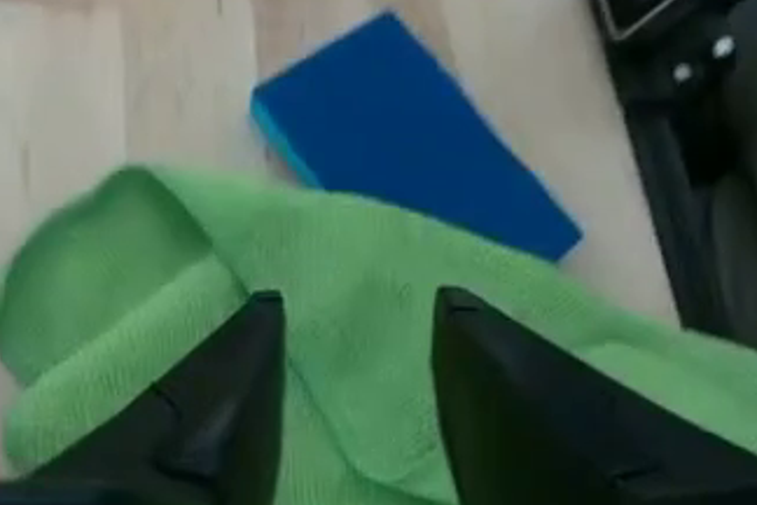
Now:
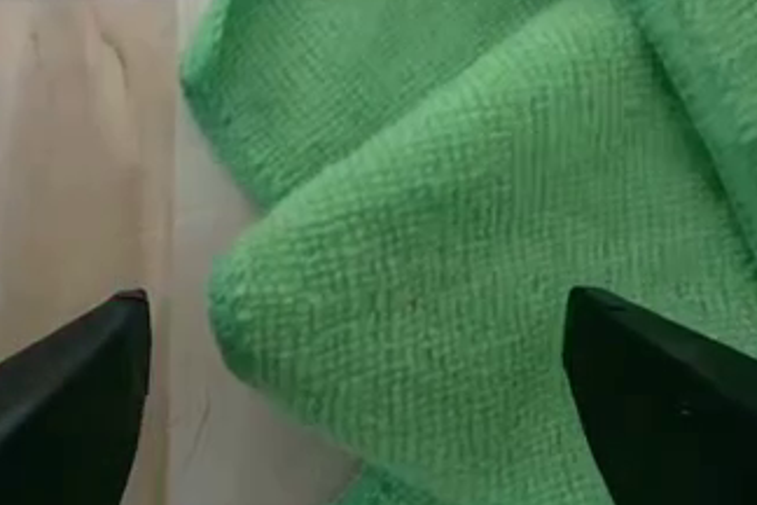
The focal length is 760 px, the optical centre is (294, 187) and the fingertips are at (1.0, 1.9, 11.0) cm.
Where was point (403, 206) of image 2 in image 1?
[115, 369]
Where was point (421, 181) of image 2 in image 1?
[125, 355]
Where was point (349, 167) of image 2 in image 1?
[85, 352]
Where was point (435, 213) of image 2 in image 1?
[133, 372]
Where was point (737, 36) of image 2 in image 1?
[280, 276]
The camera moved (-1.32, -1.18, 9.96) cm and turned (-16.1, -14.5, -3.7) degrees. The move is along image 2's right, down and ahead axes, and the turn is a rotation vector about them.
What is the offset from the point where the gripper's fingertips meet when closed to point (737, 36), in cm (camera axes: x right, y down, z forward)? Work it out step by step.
Match in image 1: (280, 276)
Lens distortion: small
Without the rotation = (280, 276) rotated by (16.1, 14.5, 3.7) degrees = (479, 65)
Shift in x = 479 − 737 = -258 px
Pixels from centre = 479 − 294 = 185 px
Depth = (focal length × move right − pixels from centre × move ahead) ÷ shift = (760 × (-1.32) − 185 × 9.96) ÷ (-258) = (-1003.2 − 1842.6) ÷ (-258) = -2845.8 ÷ (-258) = 11.0 cm
Right of the camera = (x − centre x) × depth ÷ focal length = (737 − 294) × 11.0 ÷ 760 = 6.4 cm
Down from the camera = (y − centre y) × depth ÷ focal length = (36 − 187) × 11.0 ÷ 760 = -2.2 cm
From the fingertips = (right, down, depth) − fingertips = (6.4, -2.2, 11.0) − (1.0, 1.9, 11.0) = (5.4, -4.1, 0.0) cm
Between the fingers? no
